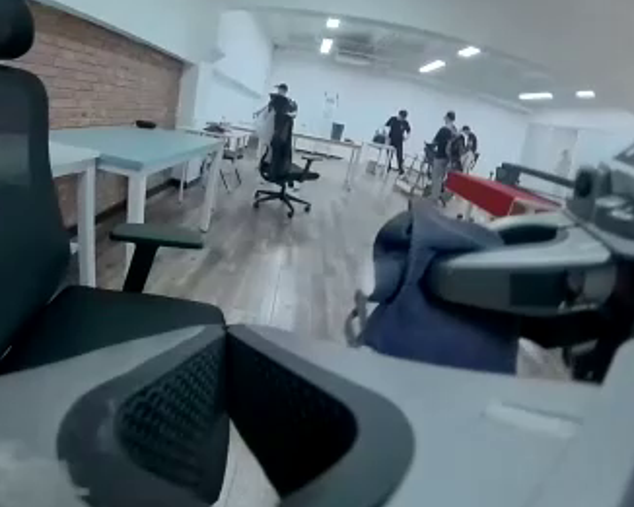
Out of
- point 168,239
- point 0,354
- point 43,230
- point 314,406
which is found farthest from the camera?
point 168,239

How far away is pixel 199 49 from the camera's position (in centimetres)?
216.4

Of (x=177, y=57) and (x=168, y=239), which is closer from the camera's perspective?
(x=168, y=239)

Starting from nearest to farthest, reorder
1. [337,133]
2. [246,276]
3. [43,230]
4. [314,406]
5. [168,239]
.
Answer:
1. [314,406]
2. [43,230]
3. [168,239]
4. [246,276]
5. [337,133]

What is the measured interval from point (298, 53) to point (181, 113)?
10.000 feet

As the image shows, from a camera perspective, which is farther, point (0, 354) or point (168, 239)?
point (168, 239)

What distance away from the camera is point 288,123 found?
8.451 ft

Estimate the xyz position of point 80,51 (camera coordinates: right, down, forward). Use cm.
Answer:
(-122.4, -107.9, 96.2)

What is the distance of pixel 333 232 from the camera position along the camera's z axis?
2845mm

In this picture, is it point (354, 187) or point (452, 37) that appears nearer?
point (452, 37)

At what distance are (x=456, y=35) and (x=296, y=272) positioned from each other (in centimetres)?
273.2

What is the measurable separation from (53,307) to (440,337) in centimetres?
76.9

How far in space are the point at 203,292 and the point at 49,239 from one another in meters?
1.101

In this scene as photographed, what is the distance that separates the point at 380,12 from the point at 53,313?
3.285 meters

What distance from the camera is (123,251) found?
1544 mm

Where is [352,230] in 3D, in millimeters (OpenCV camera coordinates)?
(358, -226, 3005)

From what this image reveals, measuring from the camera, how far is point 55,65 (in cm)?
84.2

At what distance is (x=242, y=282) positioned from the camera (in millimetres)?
1766

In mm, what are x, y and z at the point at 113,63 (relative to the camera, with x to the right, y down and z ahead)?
(-1234, -1200, 1266)

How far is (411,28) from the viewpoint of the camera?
2396 millimetres

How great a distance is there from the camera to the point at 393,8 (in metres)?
2.283

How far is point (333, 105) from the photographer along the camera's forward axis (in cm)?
479.6

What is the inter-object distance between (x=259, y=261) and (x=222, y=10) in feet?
8.471
